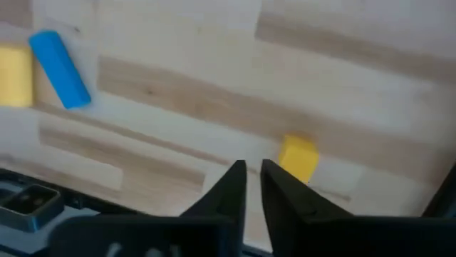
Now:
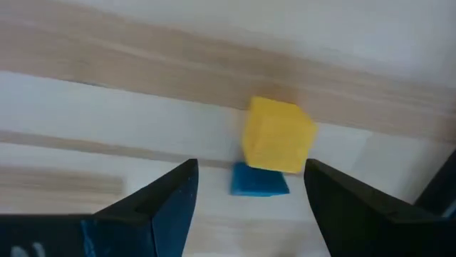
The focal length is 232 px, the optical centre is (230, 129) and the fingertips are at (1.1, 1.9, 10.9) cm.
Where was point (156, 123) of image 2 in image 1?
[231, 143]
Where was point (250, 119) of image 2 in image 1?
[281, 148]
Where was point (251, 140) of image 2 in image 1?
[280, 160]
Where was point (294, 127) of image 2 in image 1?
[305, 154]
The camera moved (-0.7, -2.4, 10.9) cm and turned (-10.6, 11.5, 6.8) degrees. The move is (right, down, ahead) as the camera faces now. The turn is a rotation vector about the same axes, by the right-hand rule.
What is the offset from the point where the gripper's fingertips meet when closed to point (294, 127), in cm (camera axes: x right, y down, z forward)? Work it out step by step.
Match in image 1: (305, 154)
Lens distortion: small
With the camera's turn undone = (305, 154) rotated by (10.6, -11.5, -6.8) degrees = (256, 105)
Shift in x = 256 - 294 = -38 px
Pixels from centre = 256 - 230 = 26 px
Depth = (focal length * move right - pixels from centre * move ahead) / shift = (232 * (-0.7) - 26 * 10.9) / (-38) = (-162.4 - 283.4) / (-38) = -445.8 / (-38) = 11.7 cm
Right of the camera = (x - centre x) * depth / focal length = (294 - 230) * 11.7 / 232 = 3.2 cm
Down from the camera = (y - centre y) * depth / focal length = (127 - 129) * 11.7 / 232 = -0.1 cm
Offset = (right, down, depth) - fingertips = (3.2, -0.1, 11.7) - (1.1, 1.9, 10.9) = (2.1, -2.0, 0.8) cm
Between the fingers? maybe
